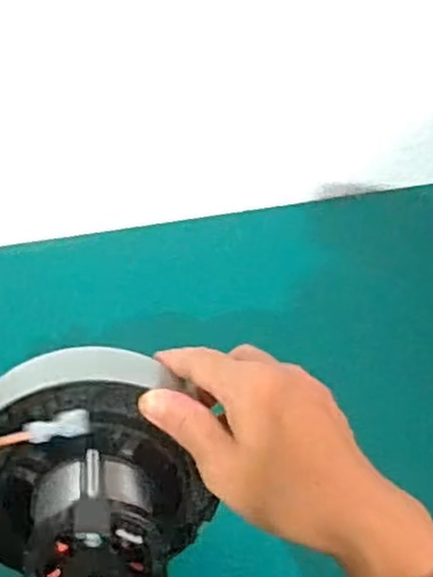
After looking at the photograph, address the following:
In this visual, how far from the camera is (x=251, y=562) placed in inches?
15.74

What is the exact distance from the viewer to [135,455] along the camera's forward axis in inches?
14.40

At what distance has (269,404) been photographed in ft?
1.07

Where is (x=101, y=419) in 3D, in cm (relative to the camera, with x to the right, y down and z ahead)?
(-5.4, 6.3, 36.4)

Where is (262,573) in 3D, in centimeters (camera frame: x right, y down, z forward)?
(2.5, 15.4, 39.6)

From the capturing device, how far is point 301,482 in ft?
1.01

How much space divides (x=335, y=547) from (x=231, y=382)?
0.09 metres

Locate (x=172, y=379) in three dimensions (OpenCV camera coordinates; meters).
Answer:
(-0.022, 0.047, 0.390)

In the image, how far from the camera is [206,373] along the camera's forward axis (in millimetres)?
360

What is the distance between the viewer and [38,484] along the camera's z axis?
0.36 meters

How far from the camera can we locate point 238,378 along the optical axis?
1.136ft

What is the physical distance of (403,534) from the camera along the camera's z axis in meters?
0.29

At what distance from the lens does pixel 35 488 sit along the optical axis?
14.24 inches
